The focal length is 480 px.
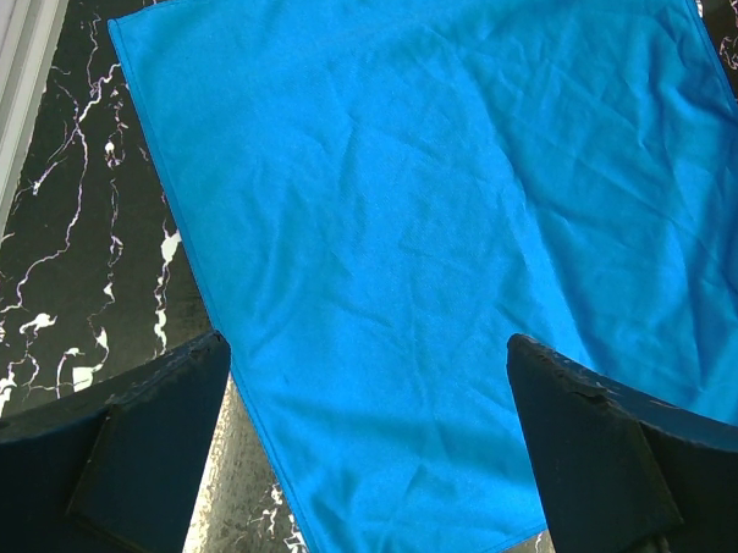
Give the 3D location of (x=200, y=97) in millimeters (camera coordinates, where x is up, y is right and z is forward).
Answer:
(135, -126, 361)

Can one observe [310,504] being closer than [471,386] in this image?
Yes

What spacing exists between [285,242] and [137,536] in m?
0.27

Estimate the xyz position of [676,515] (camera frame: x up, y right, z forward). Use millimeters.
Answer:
(-36, 46, 69)

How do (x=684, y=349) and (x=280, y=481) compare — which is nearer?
(x=280, y=481)

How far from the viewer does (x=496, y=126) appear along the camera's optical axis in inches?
15.33

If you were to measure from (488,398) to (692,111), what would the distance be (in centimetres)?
31.4

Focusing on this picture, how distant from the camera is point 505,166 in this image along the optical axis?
1.265ft

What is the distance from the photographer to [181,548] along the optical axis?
0.11 m

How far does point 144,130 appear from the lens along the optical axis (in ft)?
1.16

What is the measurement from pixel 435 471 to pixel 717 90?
1.364 ft

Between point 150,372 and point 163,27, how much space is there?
0.35m

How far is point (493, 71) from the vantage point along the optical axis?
0.40 meters

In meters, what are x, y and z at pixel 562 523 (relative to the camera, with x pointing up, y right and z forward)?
(-0.057, 0.045, 0.108)

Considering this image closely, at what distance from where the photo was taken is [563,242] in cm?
38.3

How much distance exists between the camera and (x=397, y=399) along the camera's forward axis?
348 millimetres

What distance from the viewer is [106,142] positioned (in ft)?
1.14

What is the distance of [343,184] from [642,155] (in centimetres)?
25.9

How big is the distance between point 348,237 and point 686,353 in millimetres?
292

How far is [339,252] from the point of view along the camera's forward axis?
0.36 metres
